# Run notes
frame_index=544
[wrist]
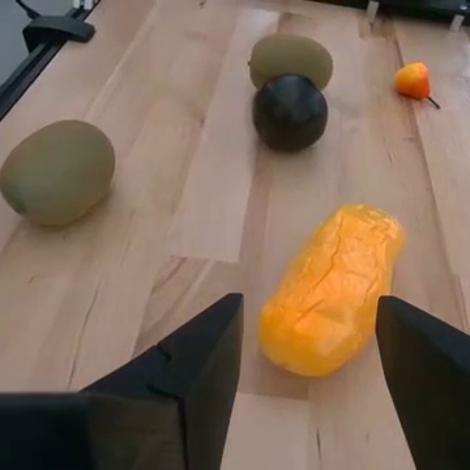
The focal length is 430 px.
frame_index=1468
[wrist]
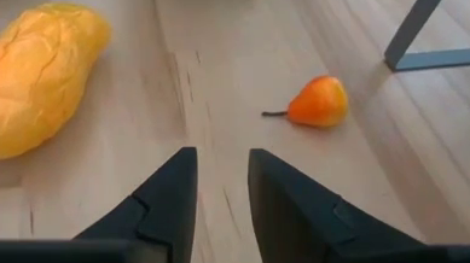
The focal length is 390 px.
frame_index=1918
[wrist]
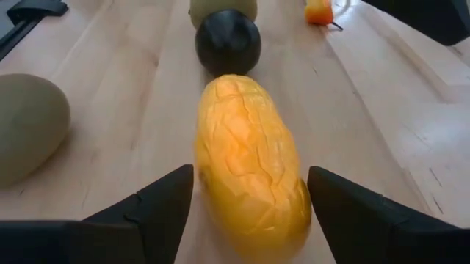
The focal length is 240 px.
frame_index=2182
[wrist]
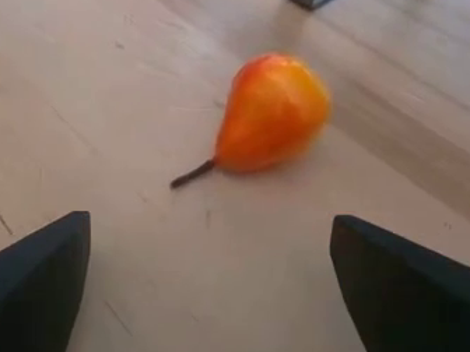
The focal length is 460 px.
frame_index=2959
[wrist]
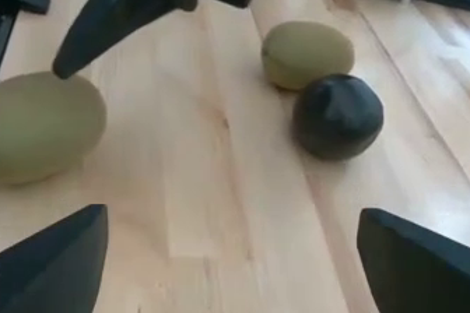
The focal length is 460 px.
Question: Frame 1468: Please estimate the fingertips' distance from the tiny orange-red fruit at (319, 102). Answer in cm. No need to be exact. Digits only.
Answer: 14

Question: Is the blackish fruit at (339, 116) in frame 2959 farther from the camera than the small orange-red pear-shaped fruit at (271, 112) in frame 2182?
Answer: Yes.

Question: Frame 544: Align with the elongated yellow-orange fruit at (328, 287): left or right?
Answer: right

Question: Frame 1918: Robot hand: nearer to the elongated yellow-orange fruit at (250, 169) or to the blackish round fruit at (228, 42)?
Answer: elongated yellow-orange fruit

